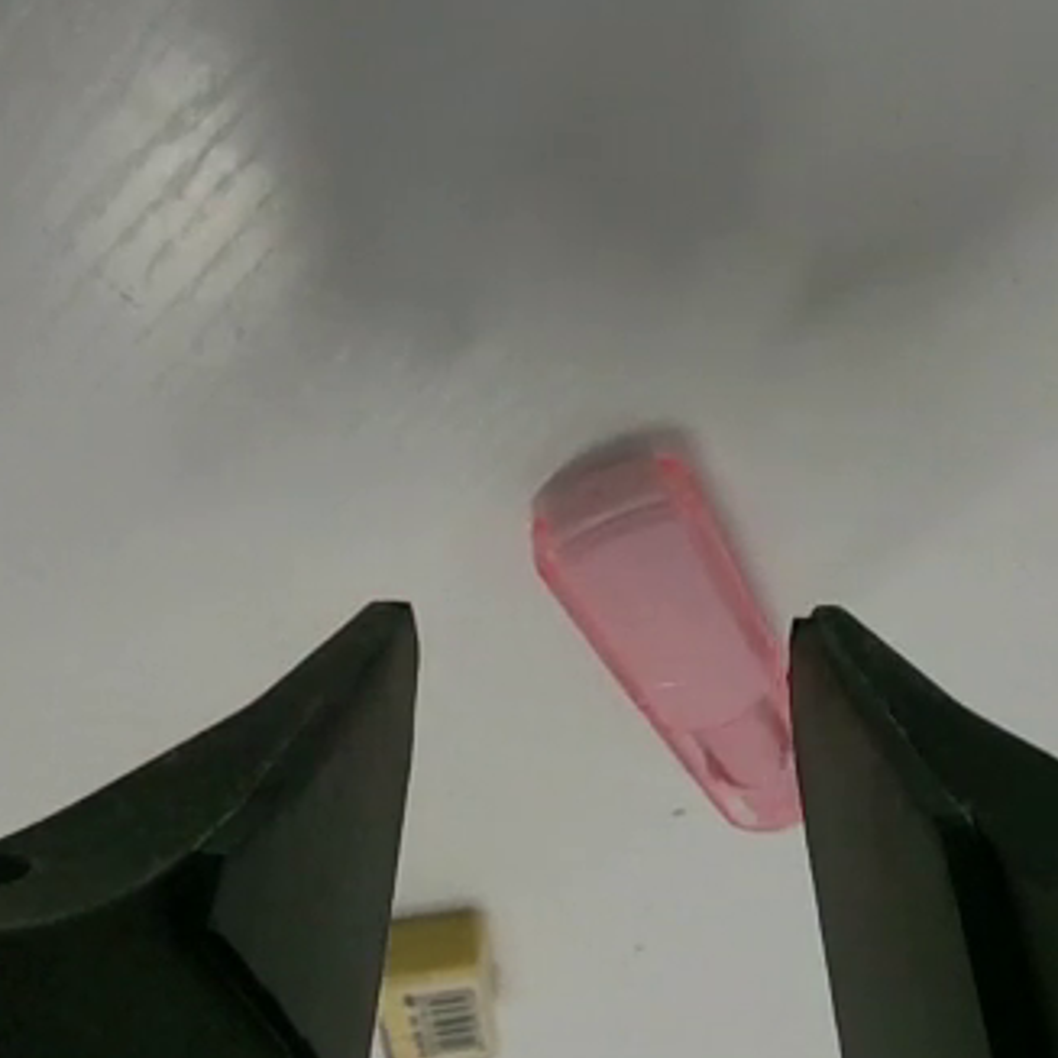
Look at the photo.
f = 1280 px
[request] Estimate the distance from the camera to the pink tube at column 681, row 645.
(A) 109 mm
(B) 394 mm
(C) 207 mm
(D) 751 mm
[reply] C
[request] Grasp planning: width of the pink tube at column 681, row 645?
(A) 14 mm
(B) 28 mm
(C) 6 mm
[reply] B
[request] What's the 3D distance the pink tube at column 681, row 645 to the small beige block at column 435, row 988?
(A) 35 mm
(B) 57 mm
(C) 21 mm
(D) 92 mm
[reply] D
